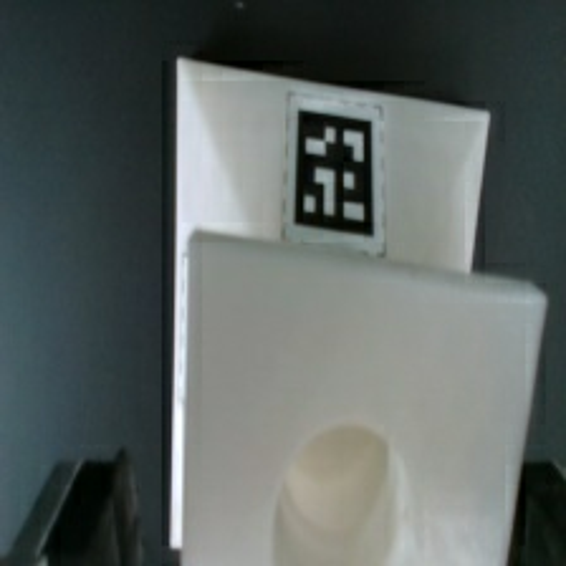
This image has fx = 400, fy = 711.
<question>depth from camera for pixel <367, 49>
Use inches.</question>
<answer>4.6 in</answer>
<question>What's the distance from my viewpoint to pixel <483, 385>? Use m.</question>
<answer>0.064 m</answer>
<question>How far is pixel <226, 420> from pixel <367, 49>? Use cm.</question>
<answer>8.2 cm</answer>
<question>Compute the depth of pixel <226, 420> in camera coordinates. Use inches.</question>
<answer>2.5 in</answer>
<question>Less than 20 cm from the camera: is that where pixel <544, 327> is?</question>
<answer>yes</answer>
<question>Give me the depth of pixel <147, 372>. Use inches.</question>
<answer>5.2 in</answer>
